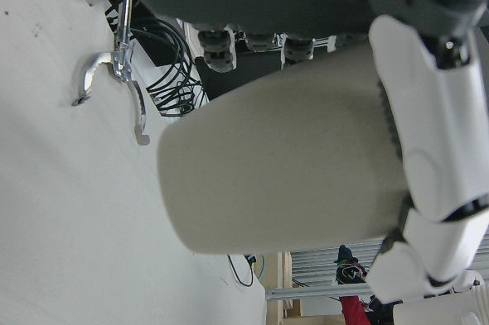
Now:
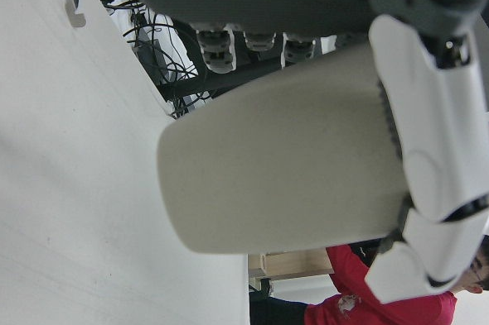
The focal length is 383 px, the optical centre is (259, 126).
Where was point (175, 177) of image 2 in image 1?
moved
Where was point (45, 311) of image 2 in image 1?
out of view
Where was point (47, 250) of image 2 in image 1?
out of view
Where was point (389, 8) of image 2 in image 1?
on the gripper
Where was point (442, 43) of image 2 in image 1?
on the gripper
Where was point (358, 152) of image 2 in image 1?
moved
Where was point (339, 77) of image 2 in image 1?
moved
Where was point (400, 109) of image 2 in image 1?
on the gripper
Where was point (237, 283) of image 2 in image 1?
out of view
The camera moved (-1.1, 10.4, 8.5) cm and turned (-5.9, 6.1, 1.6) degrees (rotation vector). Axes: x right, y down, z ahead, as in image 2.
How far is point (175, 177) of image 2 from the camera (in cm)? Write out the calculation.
Same point in image 1: it moved, so can't triangulate
Estimated depth ~ 12.7 cm
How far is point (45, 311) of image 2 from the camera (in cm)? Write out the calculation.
Same point in image 1: out of view, so can't triangulate
Estimated depth ~ 36.2 cm
